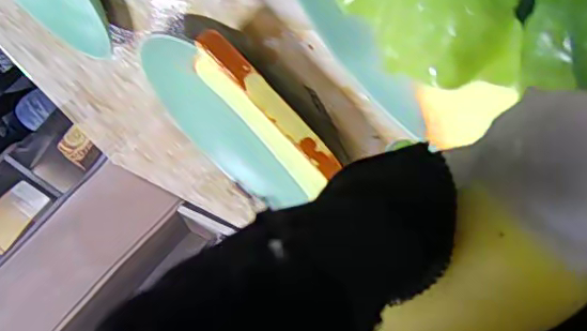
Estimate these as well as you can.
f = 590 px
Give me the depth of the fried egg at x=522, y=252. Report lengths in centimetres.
8.1 cm
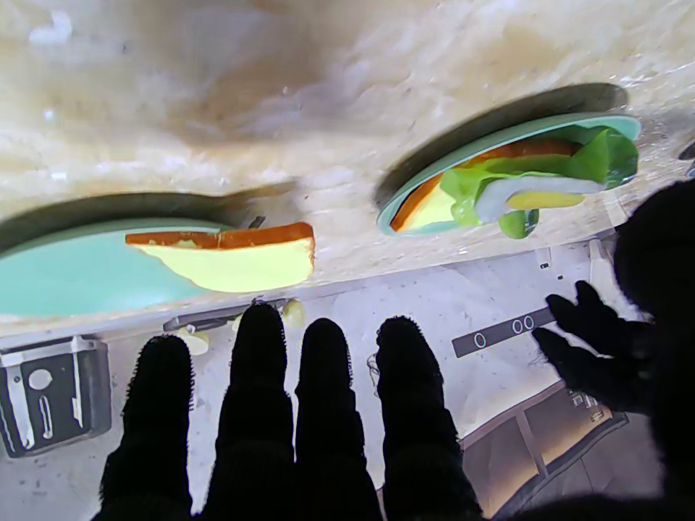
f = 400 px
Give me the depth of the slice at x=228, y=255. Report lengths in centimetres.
23.4 cm
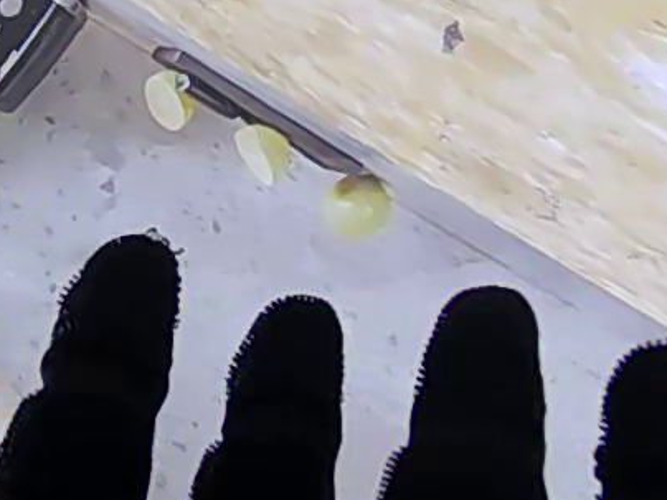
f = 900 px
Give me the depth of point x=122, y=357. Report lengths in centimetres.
12.9 cm
